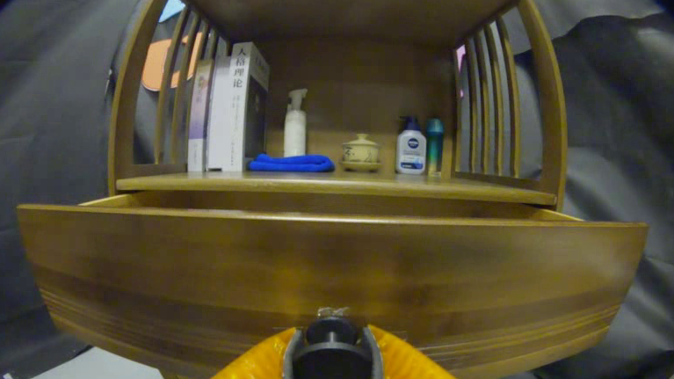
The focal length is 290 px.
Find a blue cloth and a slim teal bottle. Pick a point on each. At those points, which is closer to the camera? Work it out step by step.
Blue cloth: pixel (311, 162), depth ≈ 47.0 cm
Slim teal bottle: pixel (436, 131), depth ≈ 56.1 cm
Comparison: 47.0 < 56.1
Closer: blue cloth
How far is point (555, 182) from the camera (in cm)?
26.7
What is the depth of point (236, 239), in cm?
14.4
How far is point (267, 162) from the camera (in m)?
0.47
